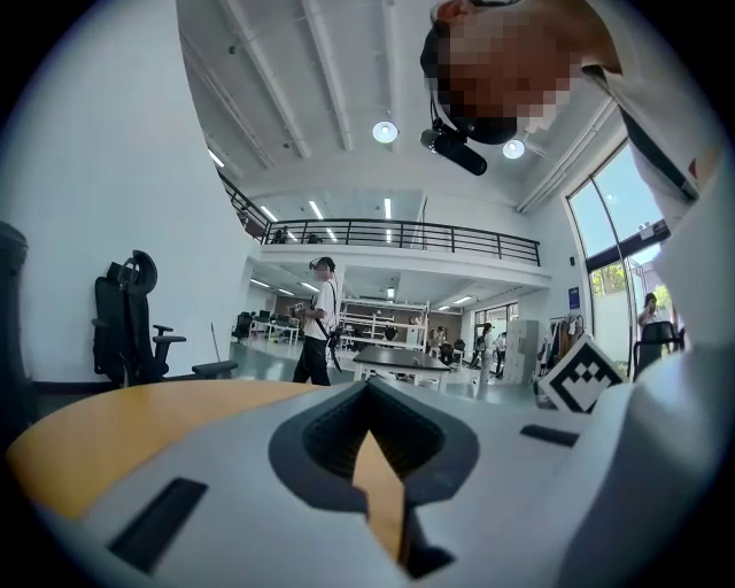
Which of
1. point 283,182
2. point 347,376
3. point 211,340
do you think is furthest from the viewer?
point 283,182

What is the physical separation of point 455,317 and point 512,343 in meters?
2.51

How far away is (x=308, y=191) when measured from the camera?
5169 millimetres

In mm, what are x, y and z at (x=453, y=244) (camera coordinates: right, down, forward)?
(2202, -1308, 4102)

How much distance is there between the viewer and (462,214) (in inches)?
177.57

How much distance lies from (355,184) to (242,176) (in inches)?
190.60

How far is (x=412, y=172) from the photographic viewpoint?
465.6 cm

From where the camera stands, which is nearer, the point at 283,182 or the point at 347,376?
the point at 347,376

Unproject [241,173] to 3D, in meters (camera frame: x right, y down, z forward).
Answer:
(-4.979, -4.781, 5.093)

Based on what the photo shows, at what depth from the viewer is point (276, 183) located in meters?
5.17

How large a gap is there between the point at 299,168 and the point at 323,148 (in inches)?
42.80

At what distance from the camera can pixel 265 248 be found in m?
4.47

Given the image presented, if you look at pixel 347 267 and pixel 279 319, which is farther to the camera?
pixel 279 319

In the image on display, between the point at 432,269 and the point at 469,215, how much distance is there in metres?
2.41

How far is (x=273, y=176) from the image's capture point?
517.2 cm

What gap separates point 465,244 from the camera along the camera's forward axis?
4.21 metres

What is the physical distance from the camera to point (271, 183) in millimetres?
5190
